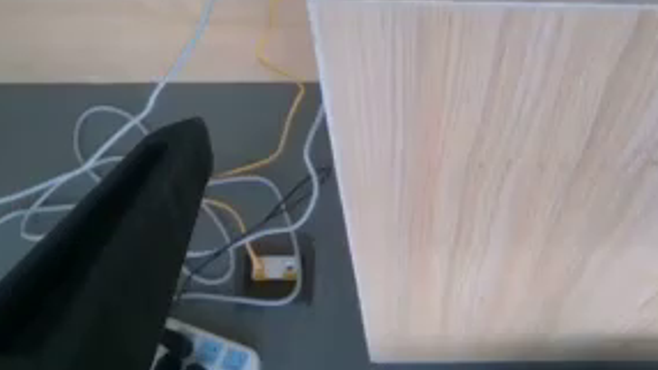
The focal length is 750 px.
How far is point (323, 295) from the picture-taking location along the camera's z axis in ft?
3.520

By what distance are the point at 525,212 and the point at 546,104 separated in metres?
0.151

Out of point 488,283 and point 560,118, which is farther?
point 488,283

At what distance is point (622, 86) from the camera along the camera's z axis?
0.421m

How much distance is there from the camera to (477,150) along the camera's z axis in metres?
0.496

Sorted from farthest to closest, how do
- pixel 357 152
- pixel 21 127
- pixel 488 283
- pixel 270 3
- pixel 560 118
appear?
pixel 21 127 > pixel 270 3 > pixel 488 283 > pixel 357 152 > pixel 560 118

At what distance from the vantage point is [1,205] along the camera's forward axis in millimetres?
1159

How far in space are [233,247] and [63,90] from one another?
0.366 meters

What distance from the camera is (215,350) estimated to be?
1036 millimetres

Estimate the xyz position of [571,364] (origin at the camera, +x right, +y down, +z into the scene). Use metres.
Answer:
(0.322, 0.238, 0.991)

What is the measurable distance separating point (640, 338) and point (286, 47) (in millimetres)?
623

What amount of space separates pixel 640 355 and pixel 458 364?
23.7 centimetres

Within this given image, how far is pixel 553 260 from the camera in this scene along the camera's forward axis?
2.183 ft

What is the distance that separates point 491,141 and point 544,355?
0.554 metres

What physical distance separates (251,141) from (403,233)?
0.577 metres

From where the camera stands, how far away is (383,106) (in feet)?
1.496

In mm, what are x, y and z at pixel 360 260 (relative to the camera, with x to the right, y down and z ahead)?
(30, 66, 673)

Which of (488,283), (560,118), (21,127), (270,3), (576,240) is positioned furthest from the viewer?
(21,127)

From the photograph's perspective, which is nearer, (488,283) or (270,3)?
(488,283)

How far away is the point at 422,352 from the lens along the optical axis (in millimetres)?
940

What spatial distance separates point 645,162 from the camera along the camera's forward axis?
49.9 cm

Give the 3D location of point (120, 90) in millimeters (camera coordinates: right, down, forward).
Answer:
(-300, -140, 1217)

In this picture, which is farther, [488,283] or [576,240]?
[488,283]
